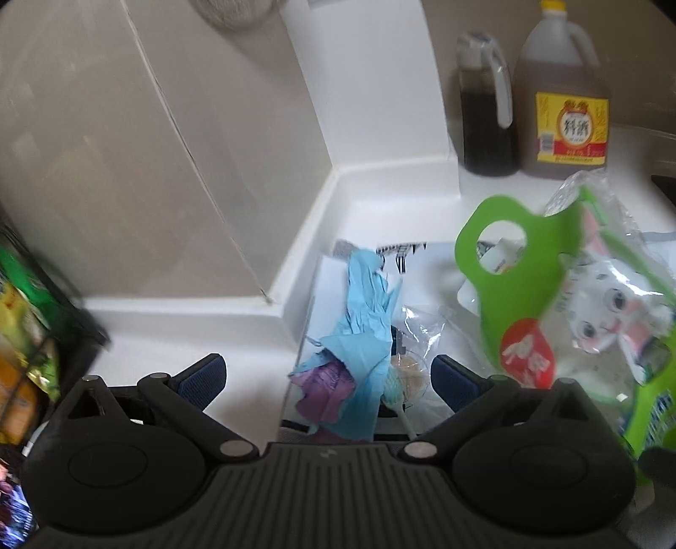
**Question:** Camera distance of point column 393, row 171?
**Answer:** 0.353 meters.

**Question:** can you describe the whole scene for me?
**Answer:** it's a white counter in a corner with beige walls, seen past a black gripper with dark blue pads. crumpled blue and purple material and some clear plastic sit in the middle, with a bright green package with a cartoon animal on the right. bottles stand at the back and there's a dark rack of colorful packets on the left.

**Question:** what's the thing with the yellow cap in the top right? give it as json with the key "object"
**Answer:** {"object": "large plastic jug"}

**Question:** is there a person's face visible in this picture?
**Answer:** no, there's no person's face in view.

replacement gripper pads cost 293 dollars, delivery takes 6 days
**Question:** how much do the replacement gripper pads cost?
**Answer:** the replacement gripper pads cost 293 dollars.

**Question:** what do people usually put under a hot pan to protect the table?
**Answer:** a trivet or pot holder

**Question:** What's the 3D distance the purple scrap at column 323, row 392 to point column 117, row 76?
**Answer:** 0.218 meters.

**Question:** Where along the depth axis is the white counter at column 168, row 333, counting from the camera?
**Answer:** 0.274 meters.

